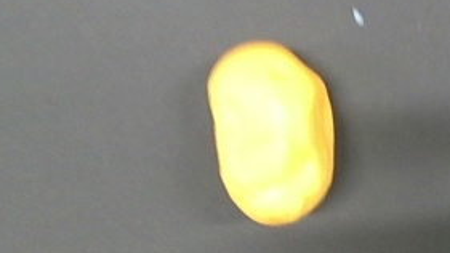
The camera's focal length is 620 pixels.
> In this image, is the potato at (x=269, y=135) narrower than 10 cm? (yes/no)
Yes
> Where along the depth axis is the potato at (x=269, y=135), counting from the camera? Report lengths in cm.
30.5
